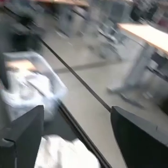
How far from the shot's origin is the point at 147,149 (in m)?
0.07

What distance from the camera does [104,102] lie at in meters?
2.11

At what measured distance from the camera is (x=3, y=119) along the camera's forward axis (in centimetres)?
48.9

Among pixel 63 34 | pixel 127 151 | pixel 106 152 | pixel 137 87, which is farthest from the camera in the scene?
pixel 63 34

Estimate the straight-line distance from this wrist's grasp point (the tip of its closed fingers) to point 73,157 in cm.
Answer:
38.0

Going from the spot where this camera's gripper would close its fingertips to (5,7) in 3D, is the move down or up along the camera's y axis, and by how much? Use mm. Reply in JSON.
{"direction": "up", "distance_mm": 112}

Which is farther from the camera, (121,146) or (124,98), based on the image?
(124,98)

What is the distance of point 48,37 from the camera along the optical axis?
331.8 cm

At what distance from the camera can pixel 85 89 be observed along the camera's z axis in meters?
2.24

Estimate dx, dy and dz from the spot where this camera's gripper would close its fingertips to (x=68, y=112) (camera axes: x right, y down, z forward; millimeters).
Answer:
(-58, 93, 477)

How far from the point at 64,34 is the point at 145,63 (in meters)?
2.06

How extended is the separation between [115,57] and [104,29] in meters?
0.65

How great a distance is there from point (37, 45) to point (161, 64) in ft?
6.47

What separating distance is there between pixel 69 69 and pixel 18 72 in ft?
6.71

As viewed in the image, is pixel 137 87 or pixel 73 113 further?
pixel 137 87

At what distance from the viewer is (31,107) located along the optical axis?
1.456ft

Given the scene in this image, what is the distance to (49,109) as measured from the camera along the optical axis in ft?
1.66

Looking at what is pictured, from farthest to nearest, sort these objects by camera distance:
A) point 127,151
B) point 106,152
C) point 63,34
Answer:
point 63,34 → point 106,152 → point 127,151

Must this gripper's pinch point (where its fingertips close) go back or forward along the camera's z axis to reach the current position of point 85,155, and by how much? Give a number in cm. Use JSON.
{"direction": "forward", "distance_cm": 35.4}

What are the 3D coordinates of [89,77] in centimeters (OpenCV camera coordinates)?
(7.1, -11.0, 250.7)

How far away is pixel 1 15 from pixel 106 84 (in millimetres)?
2364

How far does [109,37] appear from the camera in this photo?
3.16 meters

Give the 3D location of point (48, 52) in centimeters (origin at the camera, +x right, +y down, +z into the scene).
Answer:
(-67.6, -60.2, 278.7)

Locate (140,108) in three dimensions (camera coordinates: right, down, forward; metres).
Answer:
(0.787, 0.349, 2.259)

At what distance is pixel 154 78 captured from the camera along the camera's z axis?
3.11m

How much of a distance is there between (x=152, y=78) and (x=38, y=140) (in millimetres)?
3349
